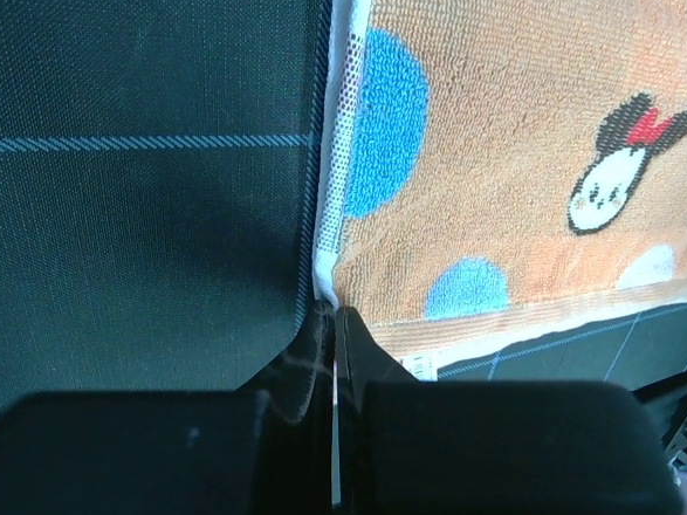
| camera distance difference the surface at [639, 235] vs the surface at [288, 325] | 0.06 m |
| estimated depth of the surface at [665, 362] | 0.32 m |
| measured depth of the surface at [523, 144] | 0.15 m |
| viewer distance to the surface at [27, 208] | 0.11 m |
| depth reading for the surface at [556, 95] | 0.14 m |
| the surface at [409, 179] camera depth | 0.14 m |
